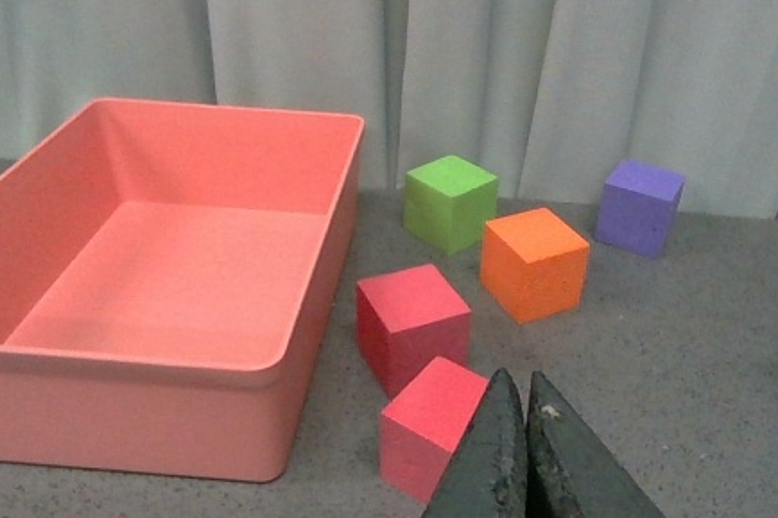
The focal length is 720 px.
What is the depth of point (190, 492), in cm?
41.7
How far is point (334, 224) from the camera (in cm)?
50.8
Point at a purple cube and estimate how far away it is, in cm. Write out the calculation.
Position in the image: (642, 194)
Edge pixels: (626, 248), (649, 166)
Apparent span = sqrt((649 - 626)^2 + (248 - 166)^2) = 85 px
Physical span ≈ 7.9 cm
Distance = focal length * physical span / apparent span = 720 * 7.9 / 85 = 66.9 cm
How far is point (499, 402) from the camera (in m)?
0.090
